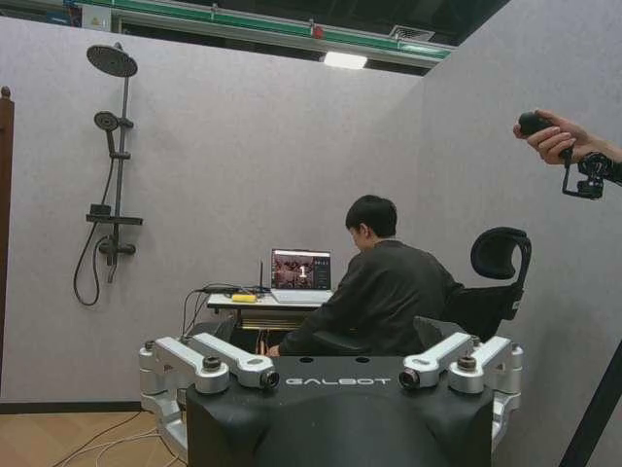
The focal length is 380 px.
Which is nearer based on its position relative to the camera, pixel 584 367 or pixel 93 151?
pixel 584 367

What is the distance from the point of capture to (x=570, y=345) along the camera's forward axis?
1.284 meters

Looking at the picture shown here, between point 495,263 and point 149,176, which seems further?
point 149,176

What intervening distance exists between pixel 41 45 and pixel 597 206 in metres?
2.744

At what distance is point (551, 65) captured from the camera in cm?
144.4

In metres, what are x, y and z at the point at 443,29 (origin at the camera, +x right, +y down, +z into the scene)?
(1.544, -2.336, 4.279)

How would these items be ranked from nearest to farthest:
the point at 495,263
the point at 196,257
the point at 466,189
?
the point at 495,263, the point at 466,189, the point at 196,257

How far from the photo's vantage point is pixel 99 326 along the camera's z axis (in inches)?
84.79

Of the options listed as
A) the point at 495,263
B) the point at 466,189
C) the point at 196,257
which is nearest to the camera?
the point at 495,263

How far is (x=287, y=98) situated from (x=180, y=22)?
1.814 metres

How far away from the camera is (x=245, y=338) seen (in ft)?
5.964

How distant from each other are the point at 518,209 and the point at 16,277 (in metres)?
2.553

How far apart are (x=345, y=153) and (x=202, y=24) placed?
2.151 m

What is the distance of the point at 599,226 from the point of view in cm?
121.1

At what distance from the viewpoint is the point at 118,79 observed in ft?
7.110

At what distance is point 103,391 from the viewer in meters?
2.158

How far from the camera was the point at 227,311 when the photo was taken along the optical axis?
199.7 cm

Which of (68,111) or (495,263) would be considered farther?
(68,111)

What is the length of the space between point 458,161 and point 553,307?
0.930 meters

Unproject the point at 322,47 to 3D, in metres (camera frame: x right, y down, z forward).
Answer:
(0.157, -1.968, 3.951)

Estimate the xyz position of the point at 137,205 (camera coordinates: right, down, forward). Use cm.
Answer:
(-97.7, -17.5, 218.8)

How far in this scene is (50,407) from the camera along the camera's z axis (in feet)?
6.914

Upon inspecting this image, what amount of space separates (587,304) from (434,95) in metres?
1.543
